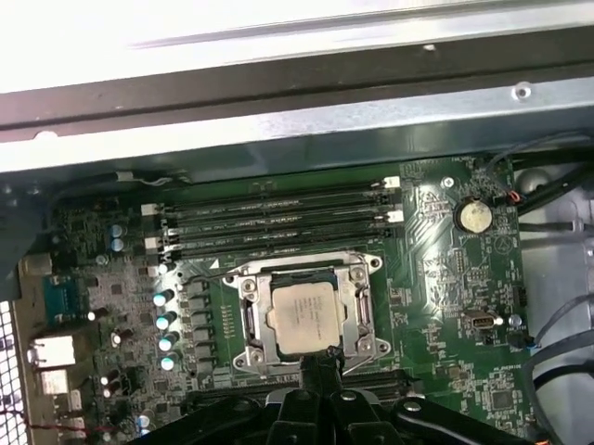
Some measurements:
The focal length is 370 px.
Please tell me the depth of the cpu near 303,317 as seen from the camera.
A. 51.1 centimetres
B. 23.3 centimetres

B

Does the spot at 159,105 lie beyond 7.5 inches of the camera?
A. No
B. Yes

A

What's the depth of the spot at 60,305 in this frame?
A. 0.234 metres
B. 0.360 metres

A

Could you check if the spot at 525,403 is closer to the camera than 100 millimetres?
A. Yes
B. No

B

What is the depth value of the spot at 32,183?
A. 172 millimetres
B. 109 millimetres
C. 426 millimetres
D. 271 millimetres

A

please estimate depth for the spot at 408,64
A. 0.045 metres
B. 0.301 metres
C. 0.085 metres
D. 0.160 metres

C

